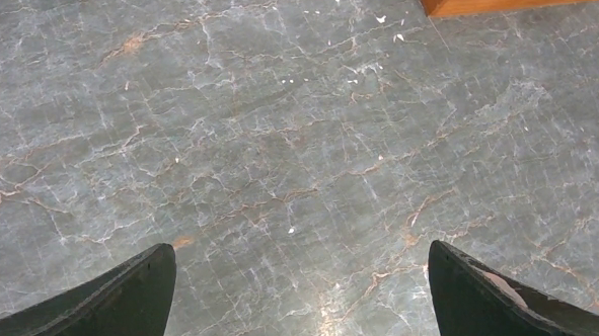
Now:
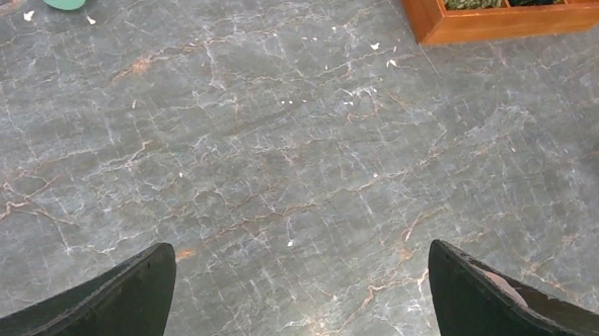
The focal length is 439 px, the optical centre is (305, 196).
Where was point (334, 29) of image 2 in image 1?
[338, 2]
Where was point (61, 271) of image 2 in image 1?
[56, 262]
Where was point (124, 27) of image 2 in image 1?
[114, 3]
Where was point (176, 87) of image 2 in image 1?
[171, 67]
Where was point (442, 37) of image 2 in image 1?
[453, 9]
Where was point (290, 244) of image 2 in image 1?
[291, 231]
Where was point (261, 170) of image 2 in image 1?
[261, 154]
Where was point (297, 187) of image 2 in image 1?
[298, 171]
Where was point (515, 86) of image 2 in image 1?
[530, 60]
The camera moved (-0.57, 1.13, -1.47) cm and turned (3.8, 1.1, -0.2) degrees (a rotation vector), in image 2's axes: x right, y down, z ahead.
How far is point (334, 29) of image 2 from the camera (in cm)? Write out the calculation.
Same point in image 1: (338, 2)
Lens distortion: small
With the camera's turn undone = (338, 2) rotated by (-3.8, -1.1, 0.2) degrees = (329, 36)
Shift in y = 36 - 29 = 7 px, too small to triangulate
Depth ≈ 44.2 cm
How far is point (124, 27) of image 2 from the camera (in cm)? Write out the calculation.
Same point in image 1: (114, 3)
Lens distortion: small
With the camera's turn undone = (114, 3) rotated by (-3.8, -1.1, 0.2) degrees = (110, 35)
Shift in x = 110 - 124 = -14 px
Pixels from centre = 110 - 305 = -195 px
Depth = (focal length * move right - pixels from centre * move ahead) / shift = (439 * (-0.57) - (-195) * (-1.47)) / (-14) = (-250.23 - 286.65) / (-14) = -536.88 / (-14) = 38.3 cm
